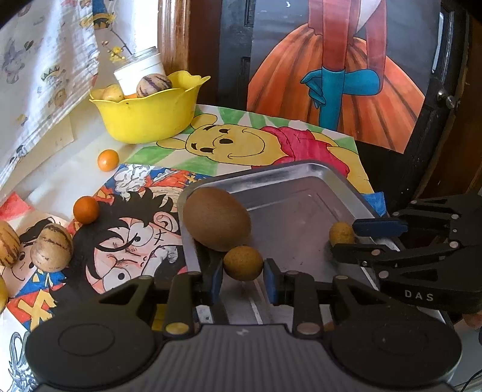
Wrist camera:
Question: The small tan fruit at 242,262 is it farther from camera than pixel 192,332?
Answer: Yes

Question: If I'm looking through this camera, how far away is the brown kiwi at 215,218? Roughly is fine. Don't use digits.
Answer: Seven inches

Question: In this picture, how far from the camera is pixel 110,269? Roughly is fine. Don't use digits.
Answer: Seven inches

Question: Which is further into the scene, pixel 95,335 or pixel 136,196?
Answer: Pixel 136,196

